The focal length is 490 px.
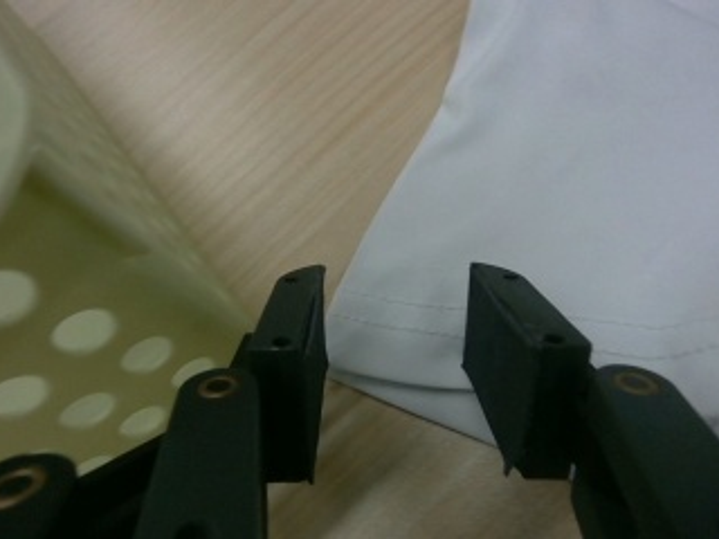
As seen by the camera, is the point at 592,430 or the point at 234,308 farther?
the point at 234,308

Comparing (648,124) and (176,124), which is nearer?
(648,124)

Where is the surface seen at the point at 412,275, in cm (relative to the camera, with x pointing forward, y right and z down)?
(13.2, 1.4, 0.2)

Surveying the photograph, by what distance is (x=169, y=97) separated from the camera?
0.203 meters

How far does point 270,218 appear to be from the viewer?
156 millimetres

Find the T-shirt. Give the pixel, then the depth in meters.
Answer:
(603, 169), 0.128 meters

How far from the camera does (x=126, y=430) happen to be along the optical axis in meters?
0.115

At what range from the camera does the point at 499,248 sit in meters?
0.127

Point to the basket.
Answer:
(52, 293)

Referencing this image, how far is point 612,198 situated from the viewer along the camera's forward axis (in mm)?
124

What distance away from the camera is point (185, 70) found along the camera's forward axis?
20.9 centimetres

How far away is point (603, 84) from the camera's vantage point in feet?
0.459

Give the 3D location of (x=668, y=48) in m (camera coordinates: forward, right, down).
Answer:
(0.138, 0.088, -0.063)

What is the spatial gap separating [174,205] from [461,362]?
4.54 inches

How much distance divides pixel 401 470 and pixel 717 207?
3.80 inches

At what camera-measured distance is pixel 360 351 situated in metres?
0.127

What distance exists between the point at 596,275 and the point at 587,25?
0.284 ft

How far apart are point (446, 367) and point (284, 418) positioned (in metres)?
0.055

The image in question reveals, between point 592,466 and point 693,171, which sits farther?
point 693,171
